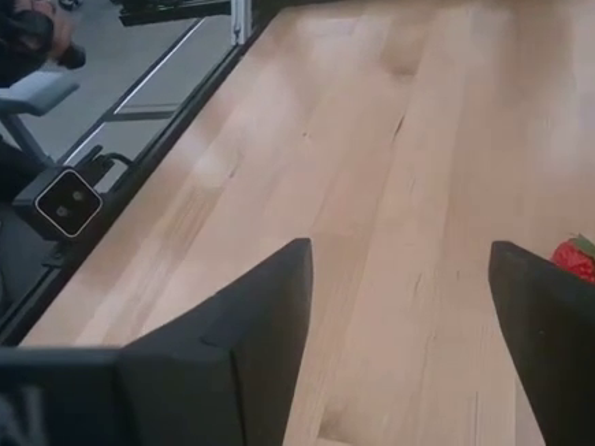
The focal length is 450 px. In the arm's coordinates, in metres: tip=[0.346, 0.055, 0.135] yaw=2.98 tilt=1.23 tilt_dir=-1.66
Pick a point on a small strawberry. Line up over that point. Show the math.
Small strawberry: at (588, 261)
Going straight down, the gripper lands: below the image
Gap right in the image ≈ 0.090 m
Gap up in the image ≈ 0.086 m
Image right, in the arm's axes = (cos(yaw), sin(yaw)) = (cos(2.98), sin(2.98)) = (-0.987, 0.161)
Image up, in the arm's axes = (-sin(yaw), cos(yaw)) = (-0.161, -0.987)
Move = gap right * image right + gap up * image up = 0.090 * (-0.987, 0.161) + 0.086 * (-0.161, -0.987) = (-0.103, -0.070) m
Goal = tip + move = (0.346, 0.055) + (-0.103, -0.070) = (0.243, -0.015) m
Distance to move = sqrt((-0.103)^2 + (-0.070)^2) = 0.125 m
Lined up already (within 0.02 m)? 0.125 >= 0.02, so no
